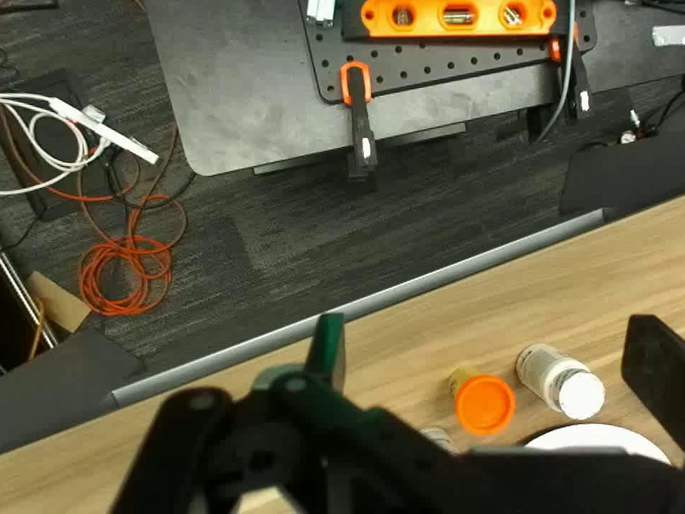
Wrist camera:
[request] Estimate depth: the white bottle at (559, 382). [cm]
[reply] It's roughly 43.0 centimetres from the lens.
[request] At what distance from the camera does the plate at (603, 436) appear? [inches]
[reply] 19.5 inches.
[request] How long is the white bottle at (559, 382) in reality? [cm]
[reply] My estimate is 8.8 centimetres.
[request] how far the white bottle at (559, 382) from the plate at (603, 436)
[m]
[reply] About 0.114 metres apart.
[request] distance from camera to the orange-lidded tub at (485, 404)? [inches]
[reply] Its depth is about 17.6 inches.
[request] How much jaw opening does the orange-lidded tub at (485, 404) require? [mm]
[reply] Something like 53 millimetres.
